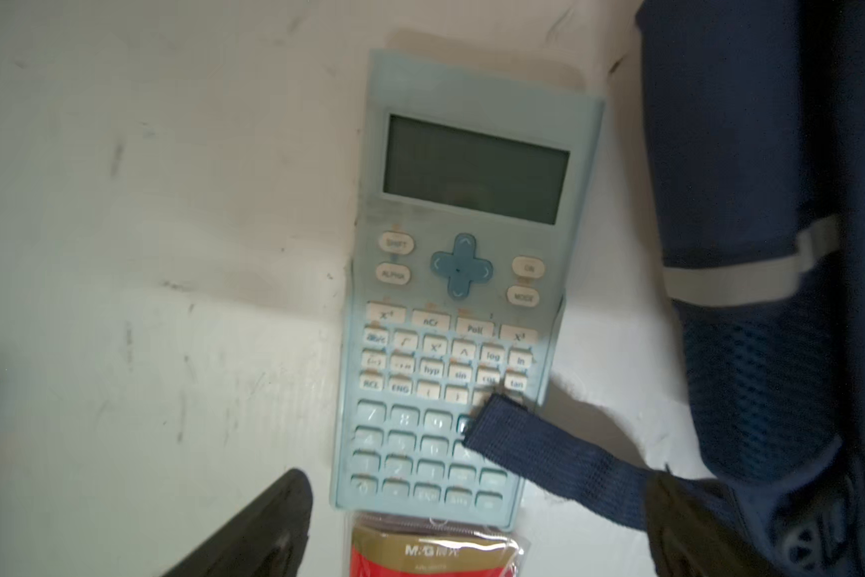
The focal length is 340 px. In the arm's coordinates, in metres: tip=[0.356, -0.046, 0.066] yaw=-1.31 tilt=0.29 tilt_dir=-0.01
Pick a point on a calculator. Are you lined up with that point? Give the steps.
Calculator: pixel (476, 144)
Going straight down, the gripper lands at: (470, 415)
Error right in the image ≈ 0.003 m
Error up in the image ≈ 0.093 m
Image right, in the arm's axes = (cos(yaw), sin(yaw)) = (cos(-1.31), sin(-1.31)) = (0.258, -0.966)
Image up, in the arm's axes = (-sin(yaw), cos(yaw)) = (0.966, 0.258)
Move = error right × image right + error up × image up = 0.003 × (0.258, -0.966) + 0.093 × (0.966, 0.258) = (0.091, 0.021) m
Target = tip + move = (0.356, -0.046) + (0.091, 0.021) = (0.447, -0.025) m
Length of the move = √(0.091² + 0.021²) = 0.093 m
Lined up (within 0.02 m)? 0.093 ≥ 0.02, so no
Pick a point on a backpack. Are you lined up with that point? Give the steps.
Backpack: pixel (800, 101)
Going straight down, the gripper lands at: (470, 415)
Error right in the image ≈ 0.096 m
Error up in the image ≈ 0.102 m
Image right, in the arm's axes = (cos(yaw), sin(yaw)) = (cos(-1.31), sin(-1.31)) = (0.258, -0.966)
Image up, in the arm's axes = (-sin(yaw), cos(yaw)) = (0.966, 0.258)
Move = error right × image right + error up × image up = 0.096 × (0.258, -0.966) + 0.102 × (0.966, 0.258) = (0.123, -0.066) m
Target = tip + move = (0.356, -0.046) + (0.123, -0.066) = (0.479, -0.112) m
Length of the move = √(0.123² + (-0.066)²) = 0.140 m
Lined up (within 0.02 m)? 0.140 ≥ 0.02, so no
